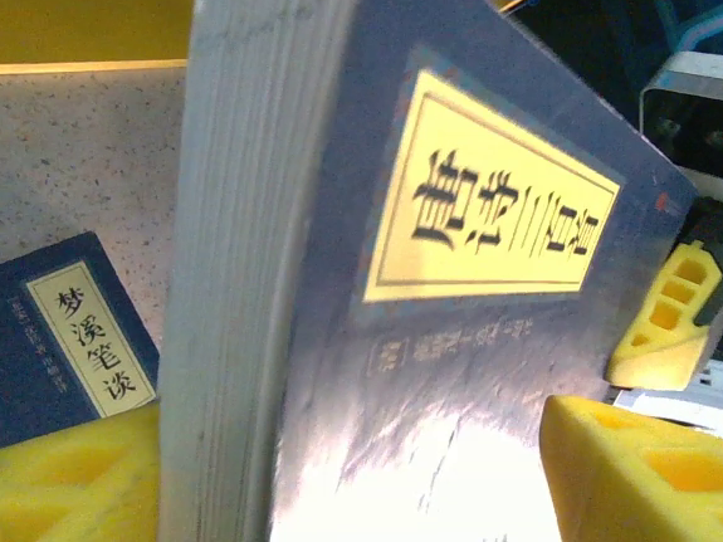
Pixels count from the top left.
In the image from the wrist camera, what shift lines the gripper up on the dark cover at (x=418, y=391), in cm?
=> Shift it 0.5 cm right and 1.6 cm up.
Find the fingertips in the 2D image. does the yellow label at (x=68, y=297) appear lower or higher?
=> In the 2D image, the yellow label at (x=68, y=297) appears higher than the fingertips.
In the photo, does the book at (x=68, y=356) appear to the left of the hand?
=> yes
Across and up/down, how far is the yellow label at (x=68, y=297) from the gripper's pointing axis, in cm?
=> The gripper should go 17.8 cm left and 8.0 cm down.
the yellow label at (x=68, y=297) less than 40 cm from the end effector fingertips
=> yes
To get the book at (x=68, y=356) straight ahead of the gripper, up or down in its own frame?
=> In the gripper's frame, the vertical direction toward the book at (x=68, y=356) is down.
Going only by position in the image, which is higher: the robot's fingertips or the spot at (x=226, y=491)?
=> In the image, the robot's fingertips appear higher than the spot at (x=226, y=491).
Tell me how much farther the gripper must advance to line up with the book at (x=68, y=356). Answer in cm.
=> Estimated 13.8 cm.
